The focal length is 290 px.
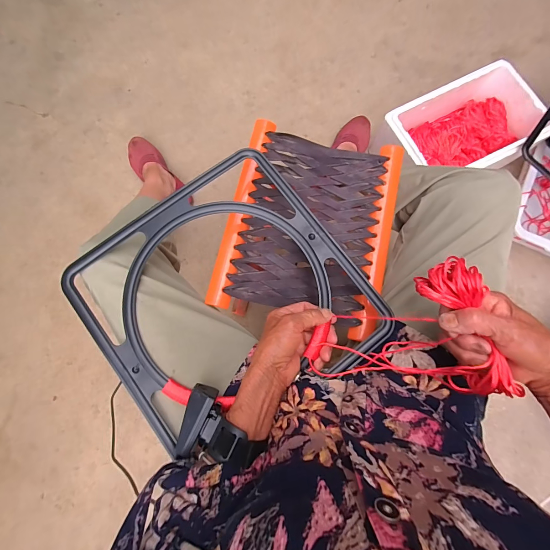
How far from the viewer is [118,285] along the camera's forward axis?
1.231 ft

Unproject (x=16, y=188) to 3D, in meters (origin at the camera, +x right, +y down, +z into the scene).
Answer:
(-0.730, -0.247, 0.786)

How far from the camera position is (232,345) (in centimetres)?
40.5

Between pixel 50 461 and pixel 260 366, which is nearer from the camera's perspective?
pixel 260 366

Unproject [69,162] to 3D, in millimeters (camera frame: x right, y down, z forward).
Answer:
(-589, -325, 799)

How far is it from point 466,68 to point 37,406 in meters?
1.49

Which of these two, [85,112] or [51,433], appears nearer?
[51,433]

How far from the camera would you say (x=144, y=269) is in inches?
15.66

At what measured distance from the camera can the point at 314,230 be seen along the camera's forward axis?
0.40 meters

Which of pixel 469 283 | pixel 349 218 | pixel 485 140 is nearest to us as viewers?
pixel 469 283

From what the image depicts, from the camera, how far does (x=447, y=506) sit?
0.19 meters

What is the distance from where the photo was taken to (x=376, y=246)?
1.475ft

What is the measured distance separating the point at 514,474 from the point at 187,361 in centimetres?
78.6

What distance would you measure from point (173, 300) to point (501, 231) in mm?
447

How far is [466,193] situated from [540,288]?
22.40 inches

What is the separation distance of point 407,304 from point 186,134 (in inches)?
29.26

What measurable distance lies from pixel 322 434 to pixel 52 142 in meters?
1.01

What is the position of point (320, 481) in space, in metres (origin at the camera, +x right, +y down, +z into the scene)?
(0.035, 0.158, 0.234)

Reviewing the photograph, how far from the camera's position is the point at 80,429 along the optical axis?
69.3 centimetres

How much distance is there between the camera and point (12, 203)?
30.63 inches

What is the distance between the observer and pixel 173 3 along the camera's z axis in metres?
0.91

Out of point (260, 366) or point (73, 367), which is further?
point (73, 367)

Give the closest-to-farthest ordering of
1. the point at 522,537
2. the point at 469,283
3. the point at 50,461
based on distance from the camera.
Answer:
1. the point at 522,537
2. the point at 469,283
3. the point at 50,461
